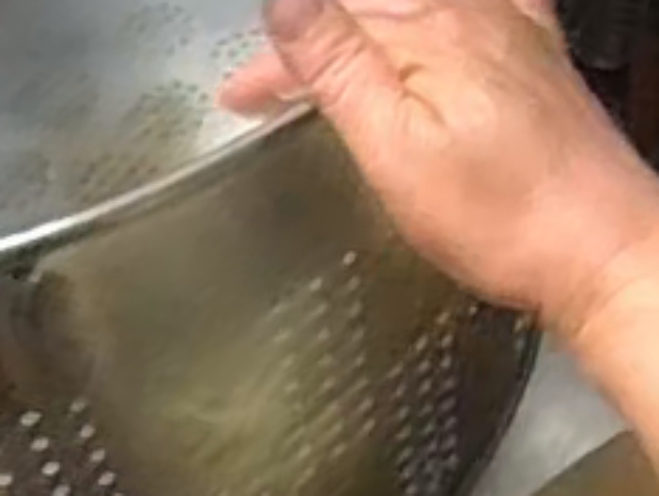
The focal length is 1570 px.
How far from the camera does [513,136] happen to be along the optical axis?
1.208 ft

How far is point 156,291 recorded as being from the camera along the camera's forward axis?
54.8 centimetres

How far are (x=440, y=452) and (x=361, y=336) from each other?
13.0cm

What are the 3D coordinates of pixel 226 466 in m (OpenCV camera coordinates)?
(-0.034, 0.072, 0.525)

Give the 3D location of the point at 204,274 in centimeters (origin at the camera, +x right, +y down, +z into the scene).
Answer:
(-4.2, 0.9, 53.9)

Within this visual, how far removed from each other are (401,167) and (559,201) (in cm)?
3.9

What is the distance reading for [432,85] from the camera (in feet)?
1.241

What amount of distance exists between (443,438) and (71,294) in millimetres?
167

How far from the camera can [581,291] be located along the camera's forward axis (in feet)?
1.188

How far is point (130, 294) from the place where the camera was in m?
0.552

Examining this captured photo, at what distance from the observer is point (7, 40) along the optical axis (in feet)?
3.099

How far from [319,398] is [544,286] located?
0.175 m

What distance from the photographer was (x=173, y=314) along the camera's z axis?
545mm

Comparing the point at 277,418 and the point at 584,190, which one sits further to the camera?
the point at 277,418

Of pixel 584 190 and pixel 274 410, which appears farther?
pixel 274 410

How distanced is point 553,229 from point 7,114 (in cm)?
54.8

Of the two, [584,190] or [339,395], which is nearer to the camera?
[584,190]

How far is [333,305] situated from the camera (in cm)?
50.2

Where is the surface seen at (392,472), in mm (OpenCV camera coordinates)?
(25, 87, 611)

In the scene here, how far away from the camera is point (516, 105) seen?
37.3 cm
